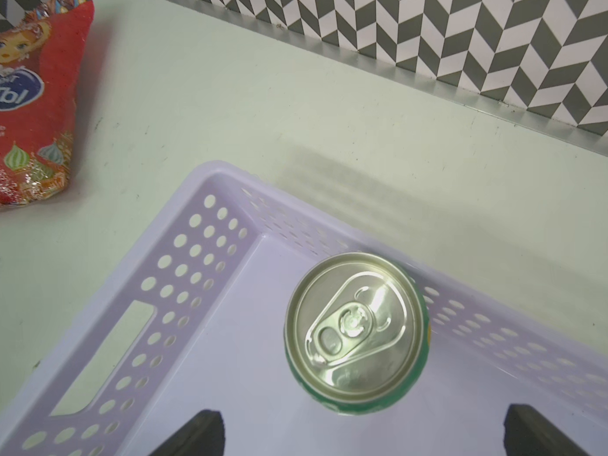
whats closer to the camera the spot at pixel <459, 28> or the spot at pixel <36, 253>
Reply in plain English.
When the spot at pixel <459, 28> and the spot at pixel <36, 253> are compared by distance to the camera, the closer is the spot at pixel <459, 28>.
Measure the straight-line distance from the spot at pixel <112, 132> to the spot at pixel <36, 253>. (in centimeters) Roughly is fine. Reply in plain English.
The distance separating the spot at pixel <112, 132> and the spot at pixel <36, 253> is roughly 13 cm.
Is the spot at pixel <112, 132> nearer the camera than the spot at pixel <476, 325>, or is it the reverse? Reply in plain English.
Between the spot at pixel <112, 132> and the spot at pixel <476, 325>, the one closer to the camera is the spot at pixel <476, 325>.
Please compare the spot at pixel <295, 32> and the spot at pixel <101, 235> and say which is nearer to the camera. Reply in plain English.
From the camera's viewpoint, the closer of the spot at pixel <295, 32> and the spot at pixel <101, 235> is the spot at pixel <101, 235>.
